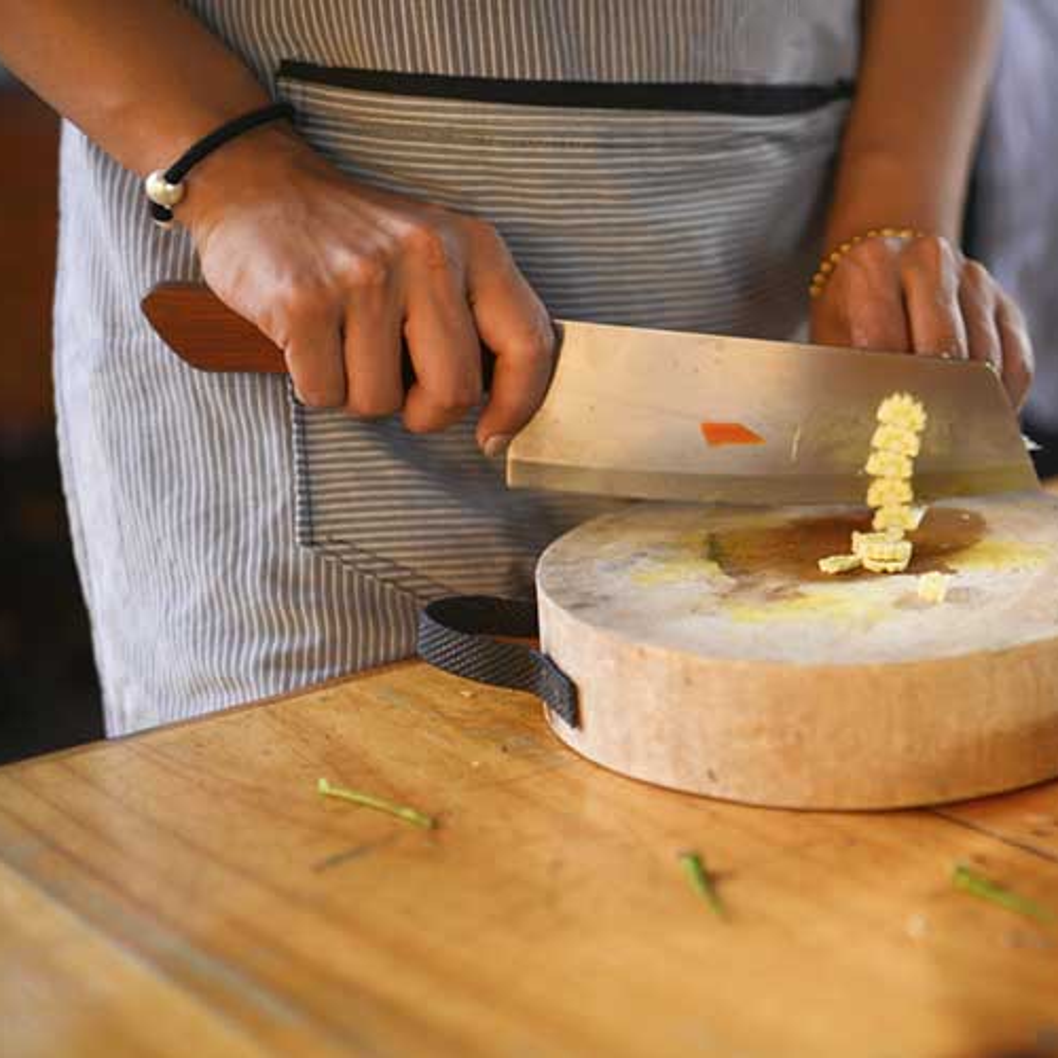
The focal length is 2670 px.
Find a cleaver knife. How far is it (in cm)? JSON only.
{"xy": [697, 411], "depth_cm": 100.7}
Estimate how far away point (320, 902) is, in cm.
83.9
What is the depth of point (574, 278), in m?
1.093
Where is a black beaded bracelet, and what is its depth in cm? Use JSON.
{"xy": [199, 151], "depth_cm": 98.8}
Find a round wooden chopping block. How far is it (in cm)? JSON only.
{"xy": [847, 650], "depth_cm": 89.7}
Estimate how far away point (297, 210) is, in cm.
97.3
